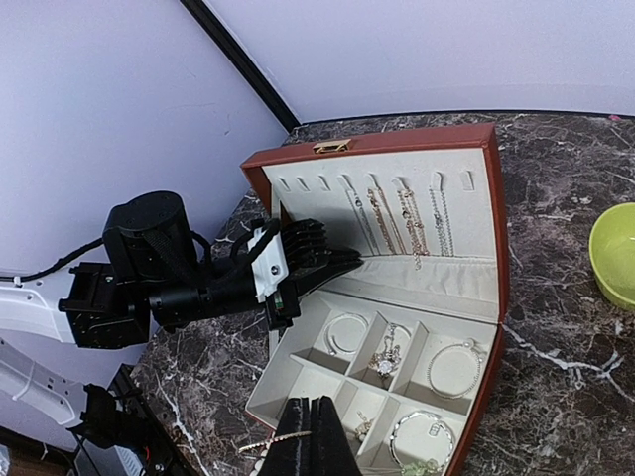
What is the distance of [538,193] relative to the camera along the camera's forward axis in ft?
1.194

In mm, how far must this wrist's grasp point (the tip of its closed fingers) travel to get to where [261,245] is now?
159

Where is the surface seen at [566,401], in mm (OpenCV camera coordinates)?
(238, 150, 227)

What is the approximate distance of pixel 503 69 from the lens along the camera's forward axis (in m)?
0.437

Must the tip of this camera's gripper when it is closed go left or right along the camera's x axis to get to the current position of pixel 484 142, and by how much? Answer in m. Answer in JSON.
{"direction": "right", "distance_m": 0.103}

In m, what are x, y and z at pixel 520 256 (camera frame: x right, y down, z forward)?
(0.243, 0.020, 0.338)

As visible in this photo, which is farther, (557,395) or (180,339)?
(180,339)

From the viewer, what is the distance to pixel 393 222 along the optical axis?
0.285 metres

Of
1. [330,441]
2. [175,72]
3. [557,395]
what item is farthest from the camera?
[175,72]

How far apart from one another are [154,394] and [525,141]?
2.452 ft

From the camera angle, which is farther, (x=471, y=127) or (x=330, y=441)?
(x=471, y=127)

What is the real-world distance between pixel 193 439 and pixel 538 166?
630mm

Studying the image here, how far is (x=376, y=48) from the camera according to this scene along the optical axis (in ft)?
1.780

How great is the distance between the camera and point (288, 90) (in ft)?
2.550

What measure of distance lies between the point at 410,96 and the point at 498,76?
7.32 inches

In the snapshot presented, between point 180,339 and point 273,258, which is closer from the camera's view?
point 273,258

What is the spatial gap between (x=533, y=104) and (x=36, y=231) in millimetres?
909

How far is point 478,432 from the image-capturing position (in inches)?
10.23

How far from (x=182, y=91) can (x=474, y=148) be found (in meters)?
0.659

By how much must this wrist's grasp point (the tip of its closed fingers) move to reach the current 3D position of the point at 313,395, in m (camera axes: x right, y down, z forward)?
(0.005, 0.137, 0.288)

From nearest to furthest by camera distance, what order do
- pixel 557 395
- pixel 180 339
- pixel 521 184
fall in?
1. pixel 557 395
2. pixel 521 184
3. pixel 180 339

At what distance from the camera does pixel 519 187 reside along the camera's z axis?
1.261 feet

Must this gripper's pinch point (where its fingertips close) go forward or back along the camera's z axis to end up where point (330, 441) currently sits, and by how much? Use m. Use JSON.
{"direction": "back", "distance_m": 0.025}

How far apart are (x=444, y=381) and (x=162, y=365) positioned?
1.636 feet

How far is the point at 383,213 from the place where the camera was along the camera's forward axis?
0.941 ft

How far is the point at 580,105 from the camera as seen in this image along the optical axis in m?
0.390

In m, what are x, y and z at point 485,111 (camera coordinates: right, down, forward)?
(0.304, -0.218, 0.501)
